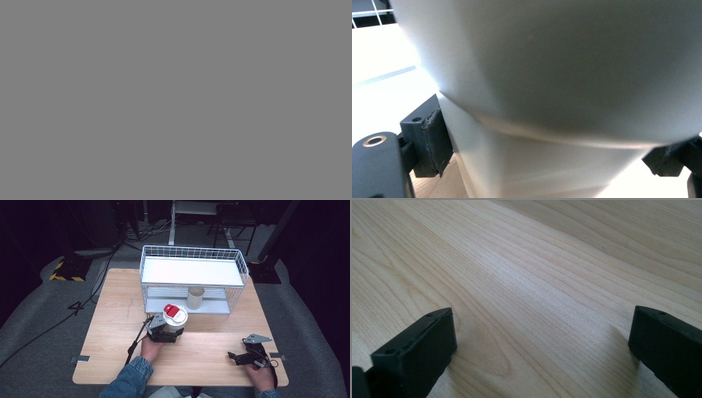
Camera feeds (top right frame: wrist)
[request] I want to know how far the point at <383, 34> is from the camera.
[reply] approx. 0.278 meters
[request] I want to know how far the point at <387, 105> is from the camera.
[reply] approx. 0.155 meters
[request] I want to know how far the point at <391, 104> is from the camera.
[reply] approx. 0.156 meters
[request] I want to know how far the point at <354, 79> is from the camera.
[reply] approx. 0.174 meters
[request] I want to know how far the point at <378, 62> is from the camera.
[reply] approx. 0.204 meters
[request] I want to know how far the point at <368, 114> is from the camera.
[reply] approx. 0.144 meters
